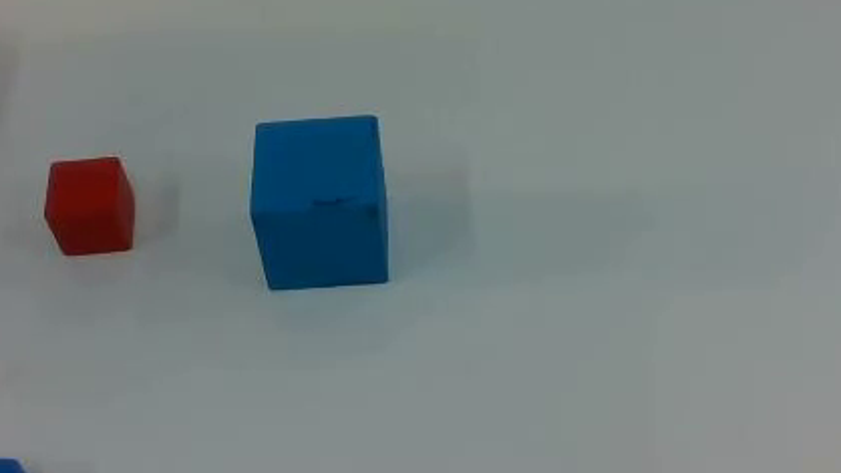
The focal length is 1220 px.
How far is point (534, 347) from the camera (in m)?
0.476
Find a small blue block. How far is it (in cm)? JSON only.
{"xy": [316, 176], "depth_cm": 47.2}
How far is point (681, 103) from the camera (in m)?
0.559
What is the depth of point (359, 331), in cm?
48.6
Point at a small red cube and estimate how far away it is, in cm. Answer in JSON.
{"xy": [87, 196], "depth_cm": 50.4}
